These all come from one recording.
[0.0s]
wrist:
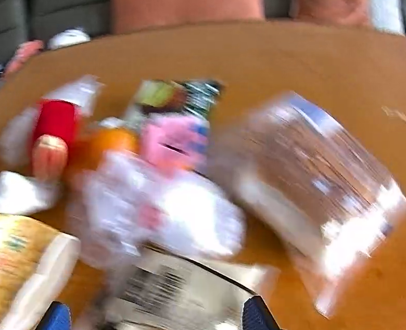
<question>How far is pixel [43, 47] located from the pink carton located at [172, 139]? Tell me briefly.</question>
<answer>About 134.3 cm, straight-line.</answer>
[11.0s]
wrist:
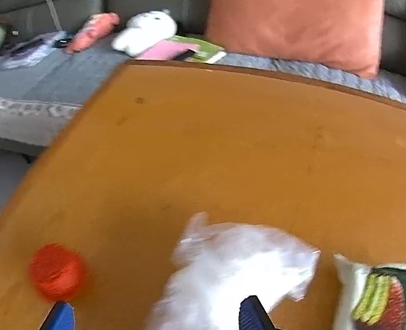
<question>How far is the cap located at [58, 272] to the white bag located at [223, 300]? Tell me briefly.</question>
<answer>11.1 cm</answer>
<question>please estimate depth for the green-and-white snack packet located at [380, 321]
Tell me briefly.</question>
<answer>Close to 15.1 cm.</answer>
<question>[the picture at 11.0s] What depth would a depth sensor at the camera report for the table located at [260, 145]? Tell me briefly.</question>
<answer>I'd estimate 29.6 cm.</answer>
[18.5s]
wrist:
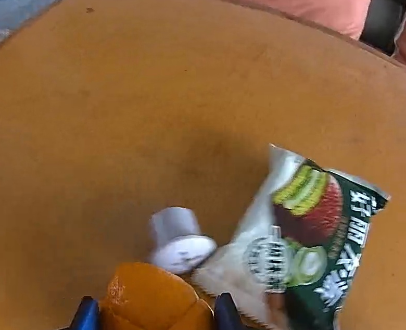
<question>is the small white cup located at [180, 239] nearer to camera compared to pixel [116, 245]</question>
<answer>Yep</answer>
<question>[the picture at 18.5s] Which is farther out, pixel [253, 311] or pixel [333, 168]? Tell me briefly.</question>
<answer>Pixel [333, 168], it's more distant.</answer>
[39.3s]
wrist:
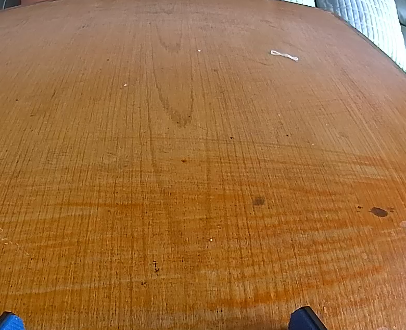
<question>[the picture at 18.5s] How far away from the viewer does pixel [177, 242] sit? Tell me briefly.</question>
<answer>Its depth is about 14.3 cm.</answer>
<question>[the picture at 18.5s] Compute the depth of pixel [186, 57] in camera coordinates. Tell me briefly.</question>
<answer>27.3 cm, roughly.</answer>
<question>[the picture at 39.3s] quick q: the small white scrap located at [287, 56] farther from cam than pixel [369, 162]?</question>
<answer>Yep</answer>
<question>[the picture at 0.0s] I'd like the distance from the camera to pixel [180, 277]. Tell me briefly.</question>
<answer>It's about 16.8 cm away.</answer>
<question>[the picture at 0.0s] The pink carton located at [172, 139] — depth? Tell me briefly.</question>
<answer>Looks like 20.7 cm.</answer>
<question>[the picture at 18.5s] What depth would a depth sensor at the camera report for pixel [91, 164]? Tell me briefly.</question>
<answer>About 19.8 cm.</answer>
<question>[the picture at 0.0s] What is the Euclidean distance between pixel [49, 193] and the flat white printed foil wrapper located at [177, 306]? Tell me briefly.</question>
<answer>I'd say 13.2 cm.</answer>
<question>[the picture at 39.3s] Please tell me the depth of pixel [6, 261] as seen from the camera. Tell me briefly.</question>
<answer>Estimated at 10.6 cm.</answer>
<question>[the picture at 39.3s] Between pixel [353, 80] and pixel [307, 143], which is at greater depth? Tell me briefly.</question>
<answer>Pixel [353, 80] is further.</answer>
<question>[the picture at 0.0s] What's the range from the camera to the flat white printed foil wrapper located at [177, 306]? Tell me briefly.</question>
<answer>About 15.5 cm.</answer>
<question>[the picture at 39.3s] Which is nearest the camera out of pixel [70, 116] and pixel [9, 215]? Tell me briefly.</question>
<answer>I'd say pixel [9, 215].</answer>
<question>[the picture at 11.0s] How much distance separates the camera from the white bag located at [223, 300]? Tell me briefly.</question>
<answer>15.2 cm, roughly.</answer>
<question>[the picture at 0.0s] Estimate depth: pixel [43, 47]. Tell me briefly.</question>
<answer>I'd say 124.4 cm.</answer>
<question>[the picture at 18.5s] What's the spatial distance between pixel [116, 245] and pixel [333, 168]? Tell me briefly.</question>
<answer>15.4 cm</answer>
